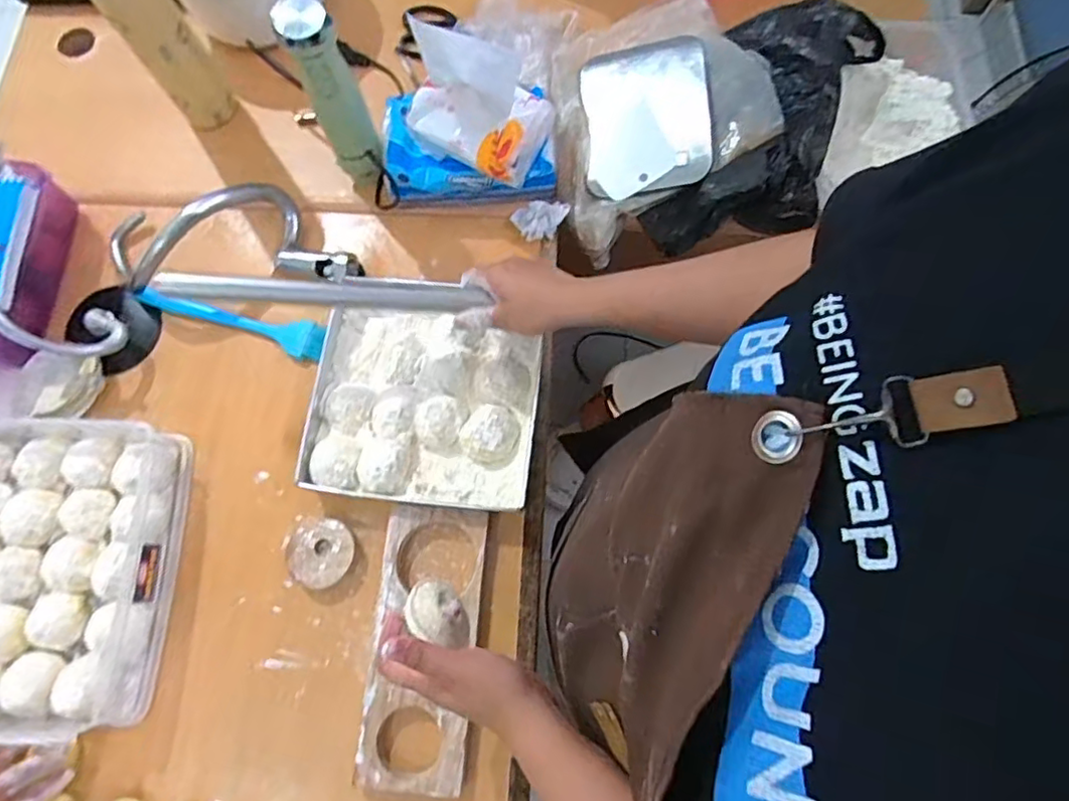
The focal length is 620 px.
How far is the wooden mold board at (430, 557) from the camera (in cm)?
58.2
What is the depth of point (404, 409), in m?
0.637
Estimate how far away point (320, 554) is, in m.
0.607
